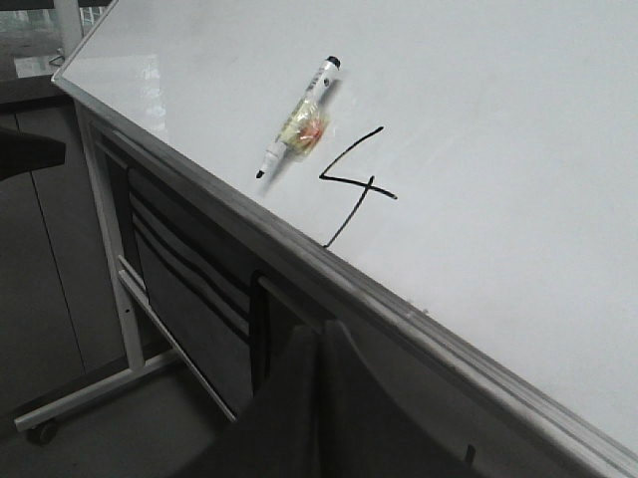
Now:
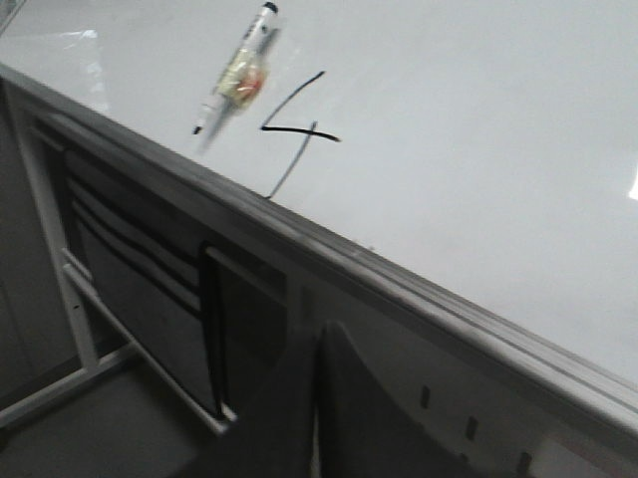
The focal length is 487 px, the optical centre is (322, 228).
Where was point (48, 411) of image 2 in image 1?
[95, 407]
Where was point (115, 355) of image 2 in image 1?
[159, 358]
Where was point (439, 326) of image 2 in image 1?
[492, 401]
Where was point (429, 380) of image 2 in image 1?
[475, 438]
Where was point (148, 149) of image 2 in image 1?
[211, 186]
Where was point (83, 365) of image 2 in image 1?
[130, 366]
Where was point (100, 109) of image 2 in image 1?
[167, 140]
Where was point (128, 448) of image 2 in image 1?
[167, 450]
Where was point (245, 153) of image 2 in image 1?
[304, 200]
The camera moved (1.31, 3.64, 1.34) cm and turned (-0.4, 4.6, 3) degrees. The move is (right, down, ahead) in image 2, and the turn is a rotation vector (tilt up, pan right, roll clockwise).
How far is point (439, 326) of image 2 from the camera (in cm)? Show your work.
Match in image 1: (492, 401)
Lens distortion: small
With the camera's turn undone = (492, 401) rotated by (0.4, -4.6, -3) degrees = (457, 385)
Disparity in y = 385 - 326 = 59 px
Pixels from centre = 385 - 228 = 157 px
Depth = (focal length * move down - pixels from centre * move ahead) / disparity = (487 * 3.64 - 157 * 1.34) / 59 = (1772.68 - 210.38) / 59 = 1562.3 / 59 = 26.5 cm
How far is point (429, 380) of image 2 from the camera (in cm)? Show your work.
Match in image 1: (475, 438)
Lens distortion: small
With the camera's turn undone = (475, 438) rotated by (0.4, -4.6, -3) degrees = (443, 422)
Disparity in y = 422 - 380 = 42 px
Pixels from centre = 422 - 228 = 194 px
Depth = (focal length * move down - pixels from centre * move ahead) / disparity = (487 * 3.64 - 194 * 1.34) / 42 = (1772.68 - 259.96) / 42 = 1512.72 / 42 = 36.0 cm
